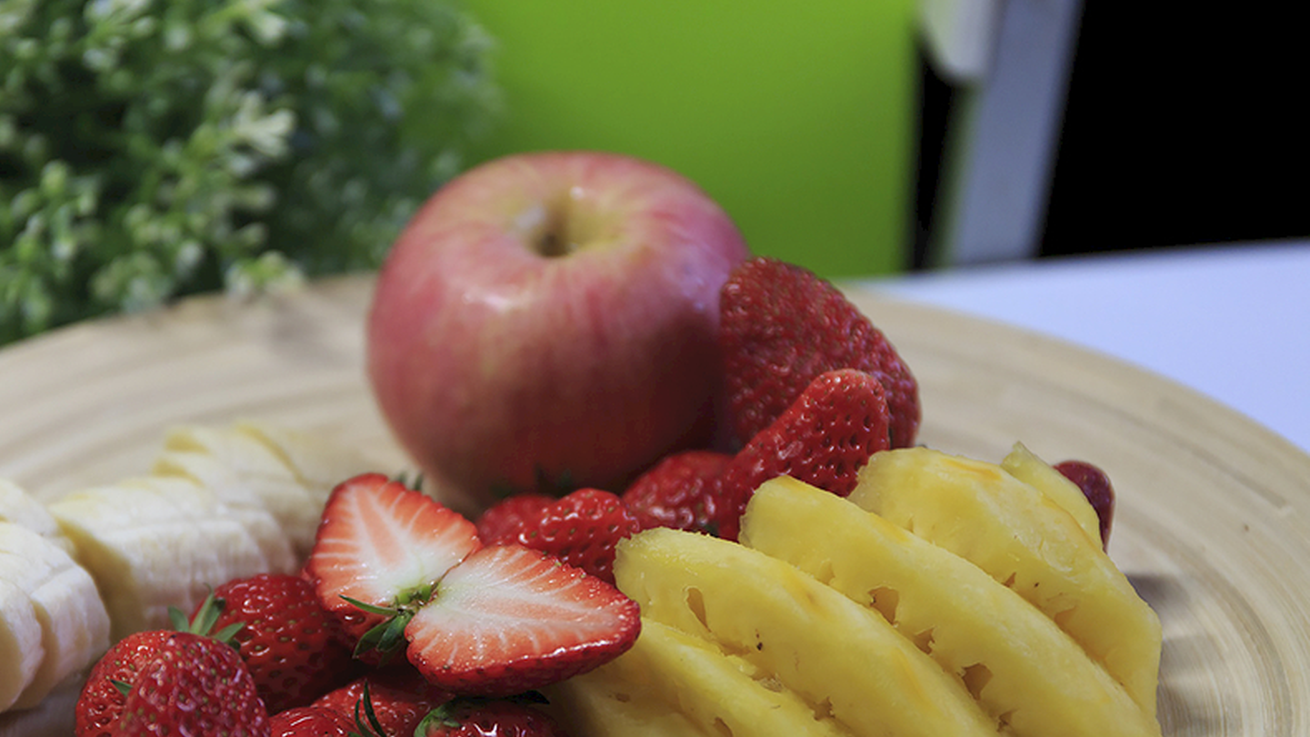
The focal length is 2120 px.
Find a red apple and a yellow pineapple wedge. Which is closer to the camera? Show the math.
Red apple: pixel (550, 322), depth ≈ 44.8 cm
Yellow pineapple wedge: pixel (844, 674), depth ≈ 35.6 cm
Compare the depths: 35.6 < 44.8
Closer to the camera: yellow pineapple wedge
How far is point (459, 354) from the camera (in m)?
0.457
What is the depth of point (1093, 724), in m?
0.362
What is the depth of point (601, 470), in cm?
46.8
